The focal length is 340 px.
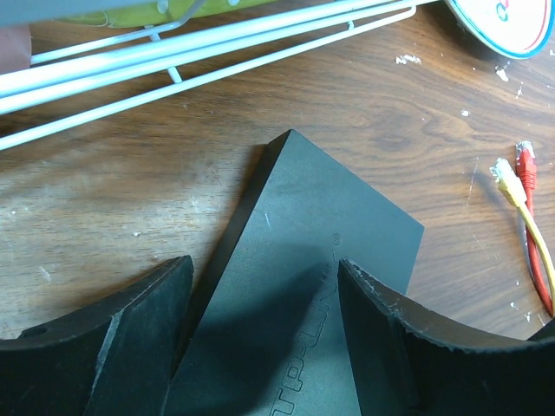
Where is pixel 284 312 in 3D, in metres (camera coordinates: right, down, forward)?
(0.001, 0.043, 0.143)

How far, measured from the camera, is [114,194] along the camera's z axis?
14.1 cm

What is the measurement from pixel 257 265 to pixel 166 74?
0.322 ft

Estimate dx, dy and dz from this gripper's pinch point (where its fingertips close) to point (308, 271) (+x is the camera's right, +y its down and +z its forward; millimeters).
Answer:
(19, 3, 3)

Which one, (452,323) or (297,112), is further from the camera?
(297,112)

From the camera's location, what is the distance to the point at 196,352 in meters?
0.124

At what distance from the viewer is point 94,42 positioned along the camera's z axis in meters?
0.140

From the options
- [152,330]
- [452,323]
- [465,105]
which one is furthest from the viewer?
[465,105]

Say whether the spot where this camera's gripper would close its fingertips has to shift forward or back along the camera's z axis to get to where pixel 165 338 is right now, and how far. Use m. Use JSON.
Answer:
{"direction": "back", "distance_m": 0.034}

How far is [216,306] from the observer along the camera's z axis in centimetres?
13.0

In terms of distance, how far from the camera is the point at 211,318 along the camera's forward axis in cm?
12.9

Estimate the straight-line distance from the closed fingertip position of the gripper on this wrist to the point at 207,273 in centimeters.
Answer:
2.6

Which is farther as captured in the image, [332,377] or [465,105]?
[465,105]

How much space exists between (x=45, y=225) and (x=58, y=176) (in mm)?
20

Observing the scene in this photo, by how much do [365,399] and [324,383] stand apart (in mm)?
47

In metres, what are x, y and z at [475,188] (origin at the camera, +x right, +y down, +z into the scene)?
(0.152, -0.018, 0.264)

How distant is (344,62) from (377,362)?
182 millimetres

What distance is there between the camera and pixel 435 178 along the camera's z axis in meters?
0.243

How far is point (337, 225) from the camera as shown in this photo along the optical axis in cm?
16.3

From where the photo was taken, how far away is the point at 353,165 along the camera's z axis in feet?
0.676

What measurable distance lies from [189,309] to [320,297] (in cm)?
5.8

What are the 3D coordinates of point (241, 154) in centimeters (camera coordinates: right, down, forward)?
(-2.1, -2.8, 17.1)

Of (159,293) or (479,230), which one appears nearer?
(159,293)

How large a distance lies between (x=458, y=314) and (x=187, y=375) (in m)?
0.197

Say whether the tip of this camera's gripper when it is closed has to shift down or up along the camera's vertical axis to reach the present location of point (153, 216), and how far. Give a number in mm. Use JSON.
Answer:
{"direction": "up", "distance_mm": 22}

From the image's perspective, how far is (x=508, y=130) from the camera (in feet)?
0.982

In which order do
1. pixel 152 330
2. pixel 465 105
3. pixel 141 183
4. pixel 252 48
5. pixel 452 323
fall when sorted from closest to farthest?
pixel 452 323
pixel 152 330
pixel 141 183
pixel 252 48
pixel 465 105
